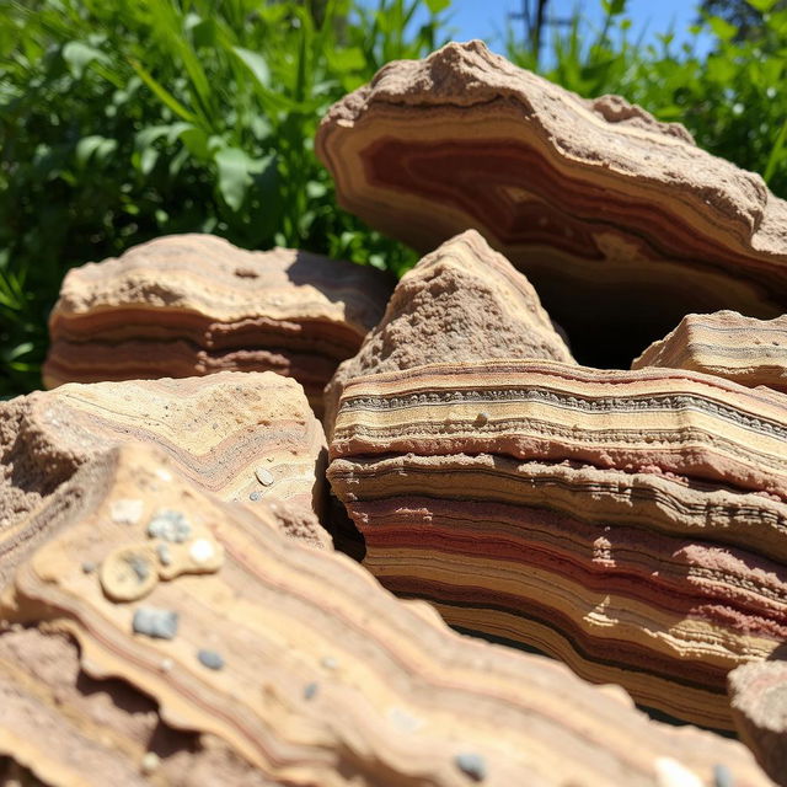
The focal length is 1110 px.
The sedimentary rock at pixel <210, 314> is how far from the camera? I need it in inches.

34.0 inches

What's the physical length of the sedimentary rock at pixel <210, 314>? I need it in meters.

0.270 meters

